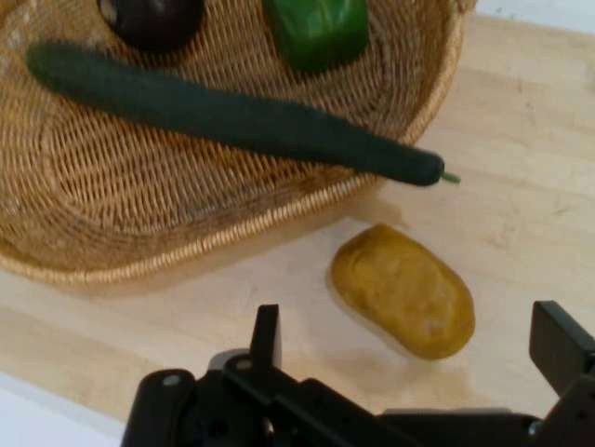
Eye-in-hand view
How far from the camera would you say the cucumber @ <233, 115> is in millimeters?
338
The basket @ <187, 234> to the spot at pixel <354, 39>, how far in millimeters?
177
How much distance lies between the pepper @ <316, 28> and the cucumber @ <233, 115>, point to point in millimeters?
83
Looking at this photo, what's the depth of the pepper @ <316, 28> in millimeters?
363
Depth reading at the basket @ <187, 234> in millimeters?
400
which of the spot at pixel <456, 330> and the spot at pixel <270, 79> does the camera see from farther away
spot at pixel <270, 79>
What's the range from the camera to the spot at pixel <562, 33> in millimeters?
394
